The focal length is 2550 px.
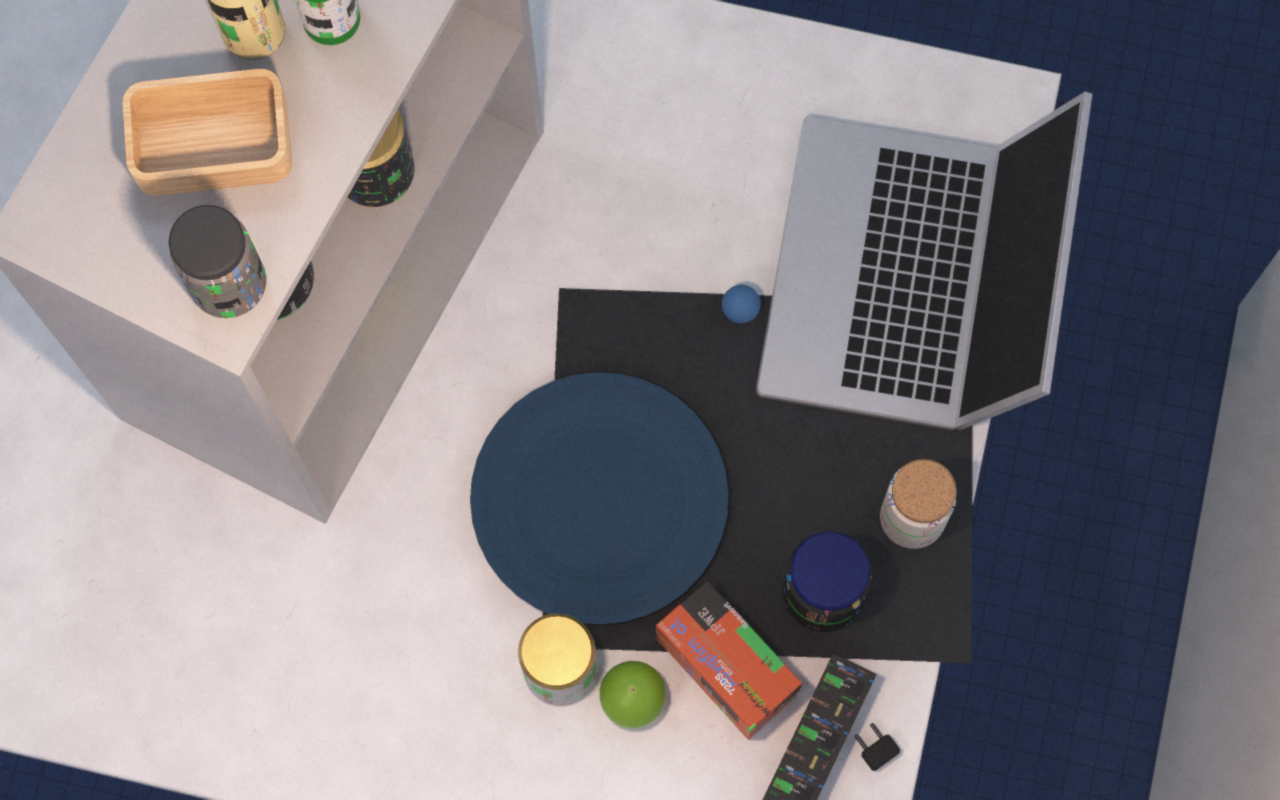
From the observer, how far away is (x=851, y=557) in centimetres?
245.0

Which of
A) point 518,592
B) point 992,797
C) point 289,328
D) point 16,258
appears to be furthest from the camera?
point 992,797

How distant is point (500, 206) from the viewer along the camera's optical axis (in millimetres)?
2664

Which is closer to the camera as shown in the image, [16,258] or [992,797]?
[16,258]

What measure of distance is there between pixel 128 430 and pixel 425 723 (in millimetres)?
432

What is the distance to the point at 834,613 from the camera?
2.454 metres

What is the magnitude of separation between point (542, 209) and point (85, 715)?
69.5cm

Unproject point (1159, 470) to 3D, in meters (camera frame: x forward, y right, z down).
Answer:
(3.225, 0.657, 0.089)

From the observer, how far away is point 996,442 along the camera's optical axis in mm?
3236

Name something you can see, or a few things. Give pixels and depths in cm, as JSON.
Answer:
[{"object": "jar", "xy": [918, 503], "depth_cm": 245.4}, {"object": "box", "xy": [727, 659], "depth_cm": 246.5}]

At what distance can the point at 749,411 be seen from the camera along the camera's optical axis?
8.554ft

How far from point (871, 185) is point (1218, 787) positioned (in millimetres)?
733

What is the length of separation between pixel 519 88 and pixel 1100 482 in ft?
3.444

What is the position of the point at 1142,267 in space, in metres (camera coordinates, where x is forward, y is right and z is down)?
(3.297, 0.649, -0.171)

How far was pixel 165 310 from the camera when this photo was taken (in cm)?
206.9

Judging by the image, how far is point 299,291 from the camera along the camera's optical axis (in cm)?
231.1

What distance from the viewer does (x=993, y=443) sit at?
3.236 metres

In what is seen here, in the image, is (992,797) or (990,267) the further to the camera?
(992,797)
